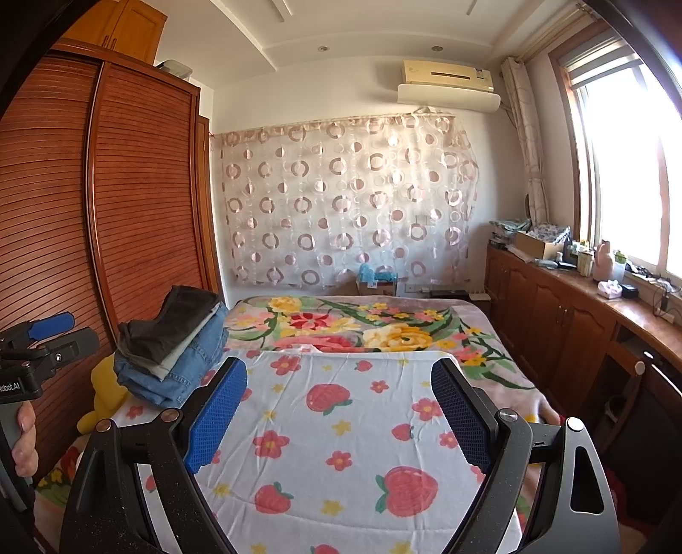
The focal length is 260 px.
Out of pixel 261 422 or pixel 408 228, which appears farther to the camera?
pixel 408 228

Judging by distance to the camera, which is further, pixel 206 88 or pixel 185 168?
pixel 206 88

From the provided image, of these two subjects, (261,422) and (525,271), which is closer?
(261,422)

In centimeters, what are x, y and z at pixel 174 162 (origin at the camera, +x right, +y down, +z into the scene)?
(-81.0, -65.5, 102.9)

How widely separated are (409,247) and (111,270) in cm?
200.1

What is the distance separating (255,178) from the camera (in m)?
2.07

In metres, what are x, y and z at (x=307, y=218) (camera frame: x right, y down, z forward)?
(-0.254, -0.622, 2.136)

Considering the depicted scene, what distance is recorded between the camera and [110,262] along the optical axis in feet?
2.35

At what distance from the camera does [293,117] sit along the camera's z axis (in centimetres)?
188.4

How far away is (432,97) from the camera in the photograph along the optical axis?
1.58 m

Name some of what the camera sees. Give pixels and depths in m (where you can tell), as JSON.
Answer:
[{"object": "wooden wardrobe", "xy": [85, 213]}, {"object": "wooden counter", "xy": [597, 307]}, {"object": "floral blanket", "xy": [362, 324], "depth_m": 1.319}]

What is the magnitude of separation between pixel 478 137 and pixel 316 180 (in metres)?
1.43

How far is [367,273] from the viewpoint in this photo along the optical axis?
84.58 inches

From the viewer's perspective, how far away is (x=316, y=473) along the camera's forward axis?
0.999ft

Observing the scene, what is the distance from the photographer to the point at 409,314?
54.85 inches

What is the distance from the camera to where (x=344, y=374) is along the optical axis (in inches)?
20.34

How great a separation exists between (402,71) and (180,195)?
1.97 meters

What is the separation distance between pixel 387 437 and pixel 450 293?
6.264 feet
